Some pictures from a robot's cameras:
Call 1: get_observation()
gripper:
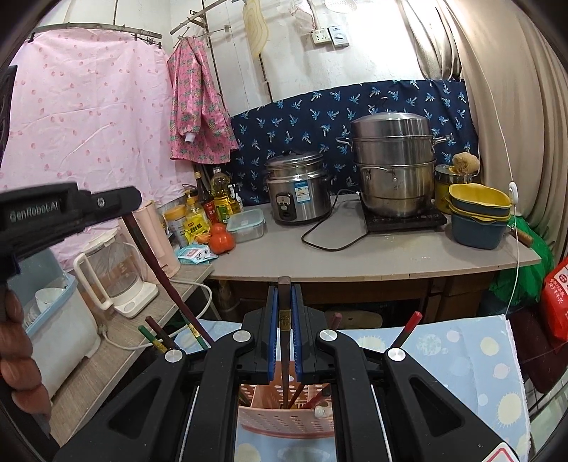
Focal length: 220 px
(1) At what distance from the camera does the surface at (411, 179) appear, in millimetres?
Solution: 562 mm
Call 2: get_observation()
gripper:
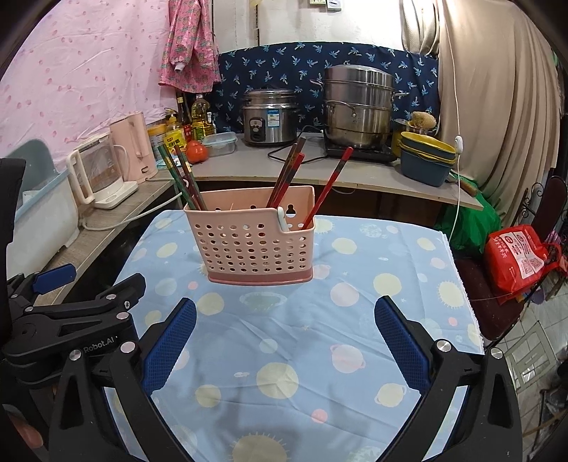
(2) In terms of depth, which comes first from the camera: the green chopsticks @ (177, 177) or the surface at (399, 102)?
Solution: the green chopsticks @ (177, 177)
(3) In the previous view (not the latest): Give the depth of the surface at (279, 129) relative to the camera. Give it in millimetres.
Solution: 958 mm
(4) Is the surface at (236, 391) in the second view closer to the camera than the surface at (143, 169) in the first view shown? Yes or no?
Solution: yes
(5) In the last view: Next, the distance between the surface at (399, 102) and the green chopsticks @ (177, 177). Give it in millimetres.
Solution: 1075 mm
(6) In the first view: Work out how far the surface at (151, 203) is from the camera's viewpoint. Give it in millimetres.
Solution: 572 mm
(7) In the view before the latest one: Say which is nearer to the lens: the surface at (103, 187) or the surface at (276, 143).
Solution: the surface at (103, 187)
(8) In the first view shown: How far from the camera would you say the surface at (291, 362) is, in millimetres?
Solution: 237 mm
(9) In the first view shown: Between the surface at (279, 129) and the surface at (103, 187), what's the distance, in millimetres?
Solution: 818 mm
